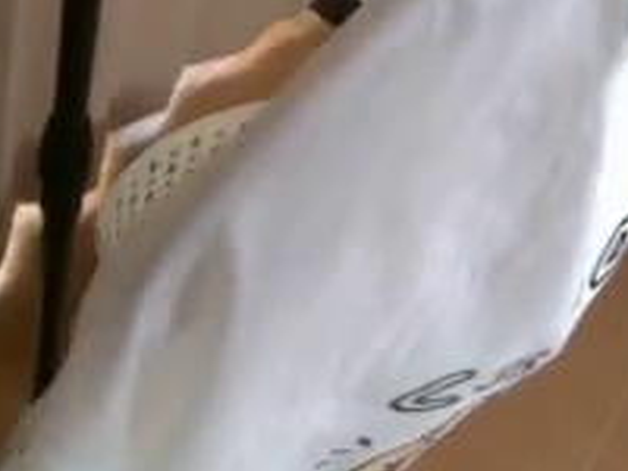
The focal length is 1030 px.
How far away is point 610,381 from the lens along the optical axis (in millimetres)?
1593

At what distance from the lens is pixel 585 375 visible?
1.590 metres

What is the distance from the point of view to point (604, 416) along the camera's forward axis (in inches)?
61.22

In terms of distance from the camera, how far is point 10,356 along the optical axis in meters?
1.348
